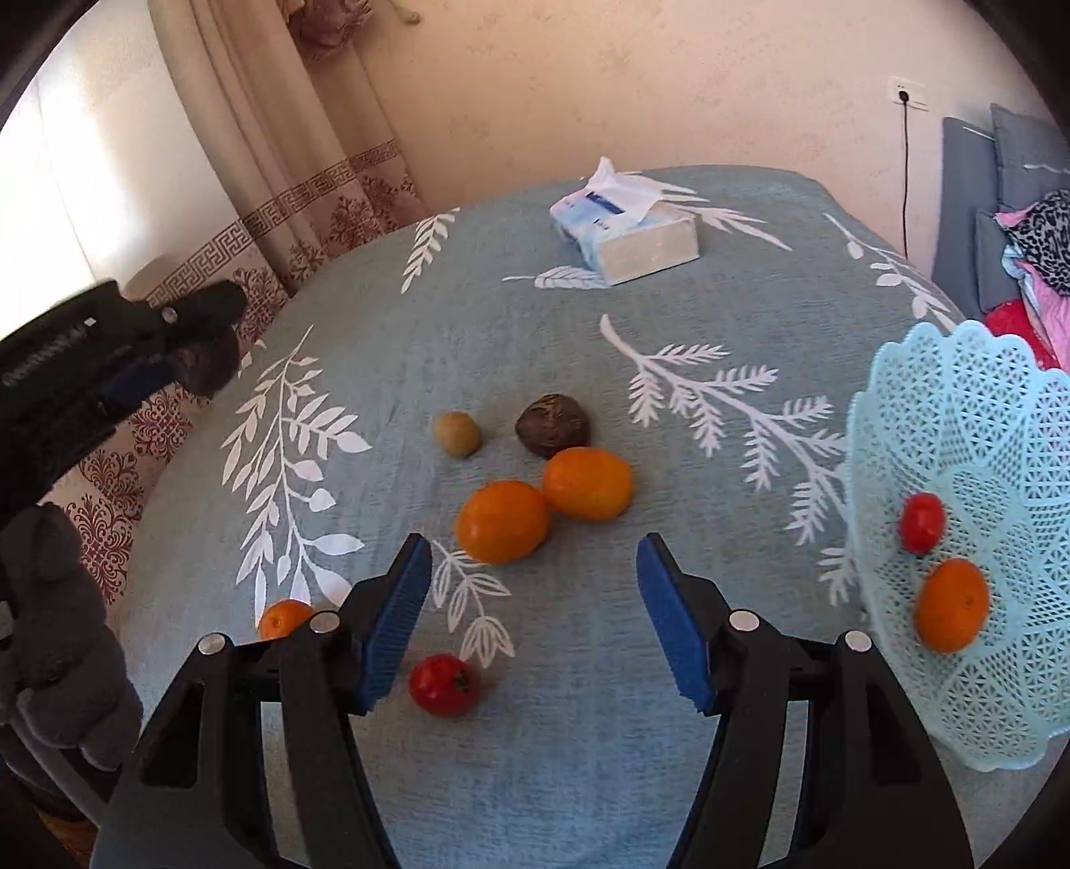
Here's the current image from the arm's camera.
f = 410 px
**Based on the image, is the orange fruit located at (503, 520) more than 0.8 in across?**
yes

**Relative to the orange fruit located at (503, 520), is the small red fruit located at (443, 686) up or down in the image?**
down

